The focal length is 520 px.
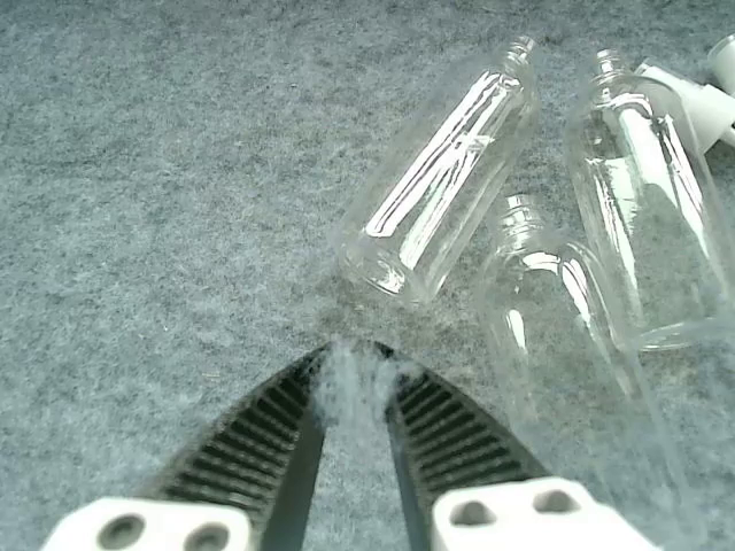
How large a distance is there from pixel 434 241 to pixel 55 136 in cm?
17.5

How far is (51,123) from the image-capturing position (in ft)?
0.769

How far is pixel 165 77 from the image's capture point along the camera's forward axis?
24.0 centimetres

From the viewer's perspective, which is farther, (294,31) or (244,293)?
(294,31)

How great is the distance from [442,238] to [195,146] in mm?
114

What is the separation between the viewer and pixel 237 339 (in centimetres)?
19.3

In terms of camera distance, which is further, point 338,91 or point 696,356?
point 338,91

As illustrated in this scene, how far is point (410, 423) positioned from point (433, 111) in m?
0.158

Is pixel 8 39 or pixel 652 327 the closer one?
pixel 652 327

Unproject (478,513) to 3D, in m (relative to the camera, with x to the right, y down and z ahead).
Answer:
(0.017, 0.036, 0.078)

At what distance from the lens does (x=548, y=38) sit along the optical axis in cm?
23.6

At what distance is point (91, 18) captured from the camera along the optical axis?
257 millimetres

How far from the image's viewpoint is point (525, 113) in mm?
222

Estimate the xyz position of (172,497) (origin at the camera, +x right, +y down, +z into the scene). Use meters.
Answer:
(-0.031, 0.035, 0.083)

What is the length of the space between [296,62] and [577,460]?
200 mm

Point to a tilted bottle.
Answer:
(442, 195)

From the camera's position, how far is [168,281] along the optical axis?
203 millimetres

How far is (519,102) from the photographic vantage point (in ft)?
0.737
